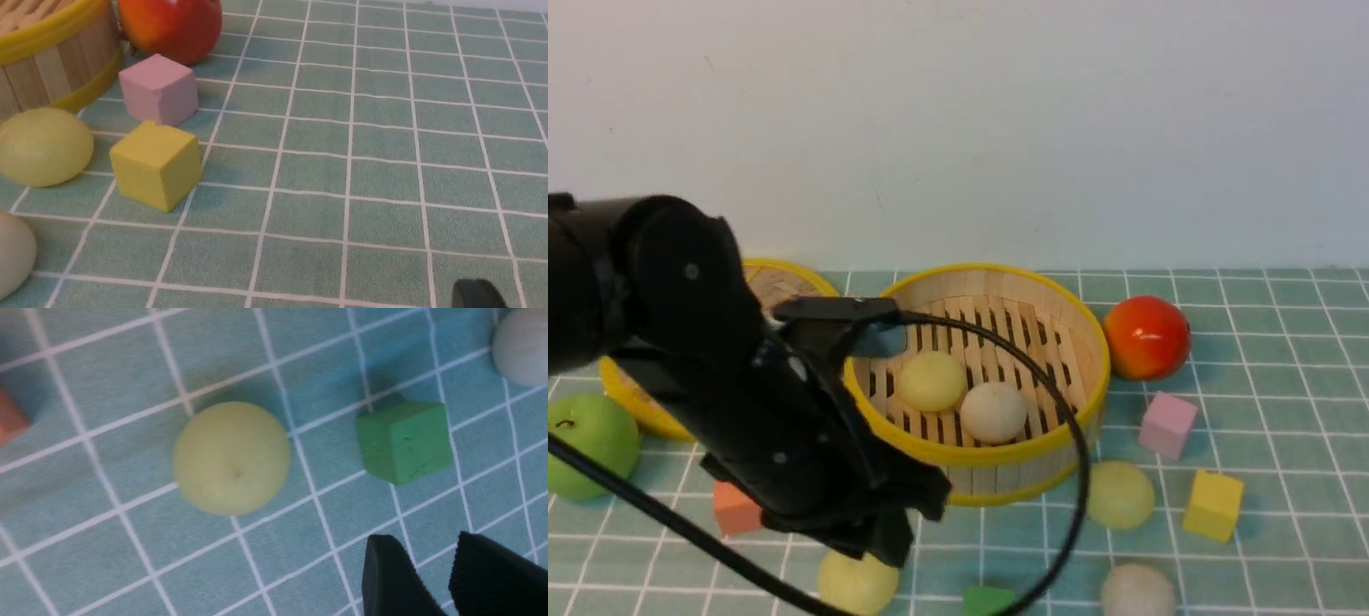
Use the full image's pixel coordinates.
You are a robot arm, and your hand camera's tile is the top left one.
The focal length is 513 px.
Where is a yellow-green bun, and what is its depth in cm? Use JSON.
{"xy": [42, 146], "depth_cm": 29.1}
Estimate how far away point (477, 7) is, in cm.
53.0
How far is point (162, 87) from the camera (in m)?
0.334
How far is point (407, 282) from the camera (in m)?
0.274
